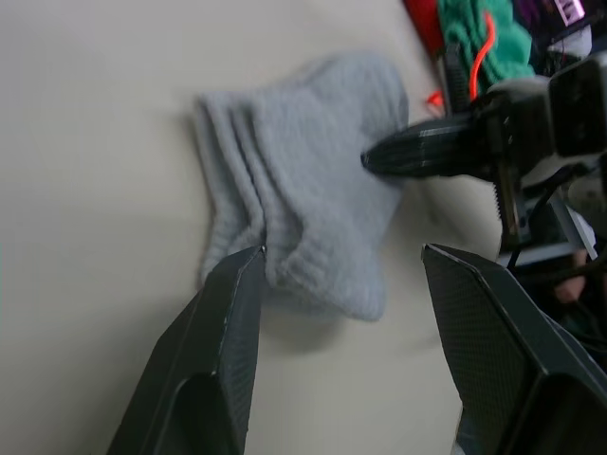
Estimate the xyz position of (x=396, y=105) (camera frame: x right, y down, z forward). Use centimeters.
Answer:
(5.5, -7.0, 21.6)

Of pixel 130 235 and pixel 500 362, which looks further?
pixel 130 235

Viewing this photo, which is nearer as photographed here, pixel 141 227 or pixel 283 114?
pixel 141 227

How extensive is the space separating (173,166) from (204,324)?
0.065 metres

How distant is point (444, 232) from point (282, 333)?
0.156 m

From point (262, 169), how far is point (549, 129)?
0.510ft

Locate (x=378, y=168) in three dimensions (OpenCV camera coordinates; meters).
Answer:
(0.039, -0.030, 0.192)

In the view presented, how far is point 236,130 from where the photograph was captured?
12.8 centimetres

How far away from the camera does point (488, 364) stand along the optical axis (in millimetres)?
66

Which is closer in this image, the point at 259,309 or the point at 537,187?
the point at 259,309

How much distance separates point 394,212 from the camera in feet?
0.657

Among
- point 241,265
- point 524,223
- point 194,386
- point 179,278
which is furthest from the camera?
point 524,223

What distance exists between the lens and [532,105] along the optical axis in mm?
191

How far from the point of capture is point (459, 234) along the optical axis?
0.251 meters

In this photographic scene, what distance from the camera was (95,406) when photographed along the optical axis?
8.6 centimetres

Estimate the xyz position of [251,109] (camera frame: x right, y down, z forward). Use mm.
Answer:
(-18, -41, 131)

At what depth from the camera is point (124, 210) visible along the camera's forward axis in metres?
0.102

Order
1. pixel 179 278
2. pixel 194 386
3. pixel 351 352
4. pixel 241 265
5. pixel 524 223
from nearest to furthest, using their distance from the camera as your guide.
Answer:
pixel 194 386, pixel 241 265, pixel 179 278, pixel 351 352, pixel 524 223

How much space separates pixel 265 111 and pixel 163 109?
0.035 meters

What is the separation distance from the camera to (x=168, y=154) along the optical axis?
114 mm

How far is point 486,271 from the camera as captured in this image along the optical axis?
0.074m

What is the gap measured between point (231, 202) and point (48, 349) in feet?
0.205

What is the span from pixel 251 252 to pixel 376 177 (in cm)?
11.8
